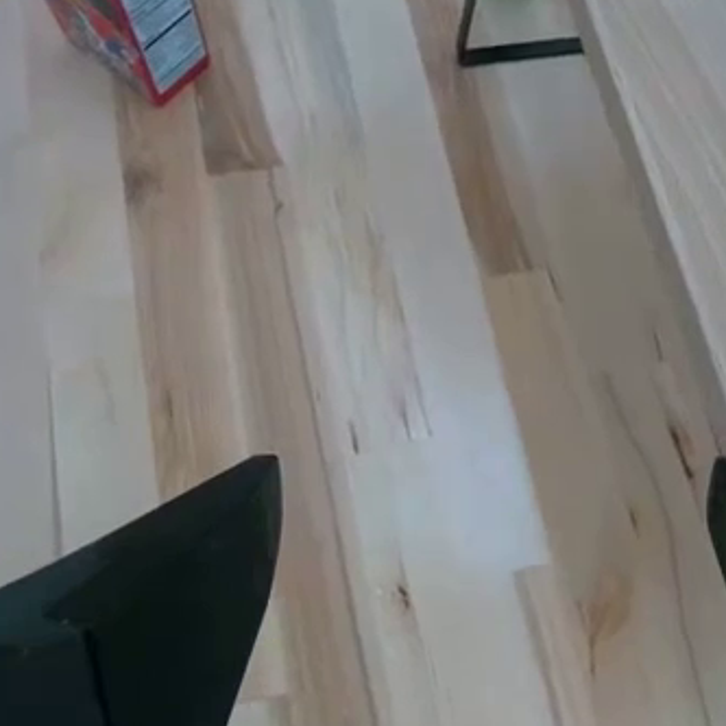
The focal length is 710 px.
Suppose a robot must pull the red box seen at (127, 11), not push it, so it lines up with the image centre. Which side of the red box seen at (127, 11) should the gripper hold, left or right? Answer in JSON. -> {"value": "right"}
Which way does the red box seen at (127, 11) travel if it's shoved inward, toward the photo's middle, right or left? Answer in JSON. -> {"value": "right"}
